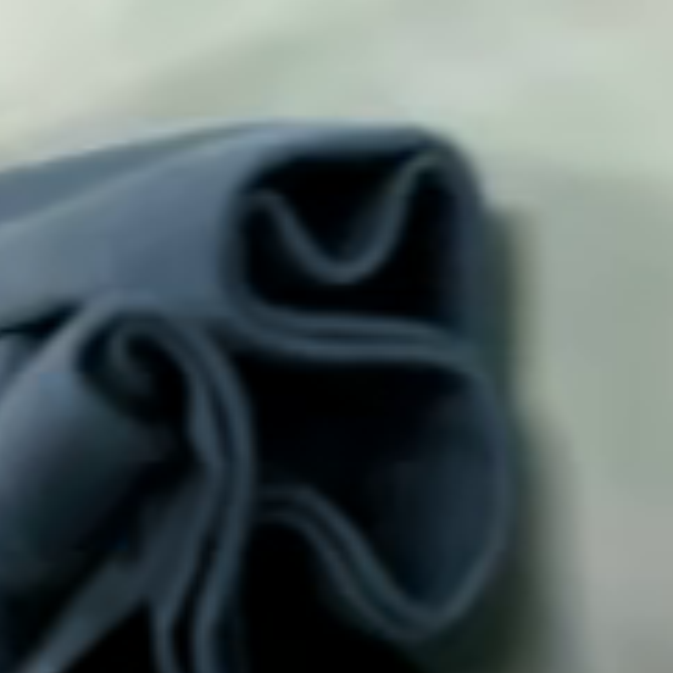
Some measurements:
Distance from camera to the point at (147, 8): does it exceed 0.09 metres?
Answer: yes
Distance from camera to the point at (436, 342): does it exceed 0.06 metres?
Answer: yes
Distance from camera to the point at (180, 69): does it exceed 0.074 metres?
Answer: yes
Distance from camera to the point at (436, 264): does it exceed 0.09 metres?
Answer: yes
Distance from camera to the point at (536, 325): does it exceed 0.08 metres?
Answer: yes
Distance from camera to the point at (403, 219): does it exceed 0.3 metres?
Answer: no
